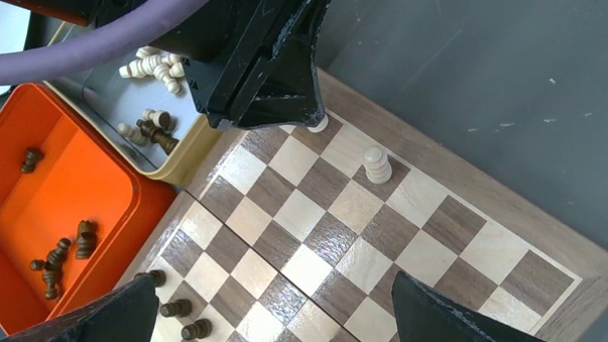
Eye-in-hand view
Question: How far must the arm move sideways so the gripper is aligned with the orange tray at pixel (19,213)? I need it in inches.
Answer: 11.3 in to the left.

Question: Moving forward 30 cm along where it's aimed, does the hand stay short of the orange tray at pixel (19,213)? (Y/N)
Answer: N.

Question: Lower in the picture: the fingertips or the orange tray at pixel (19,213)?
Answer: The fingertips.

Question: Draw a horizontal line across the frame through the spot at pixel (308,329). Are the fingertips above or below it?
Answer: Above.

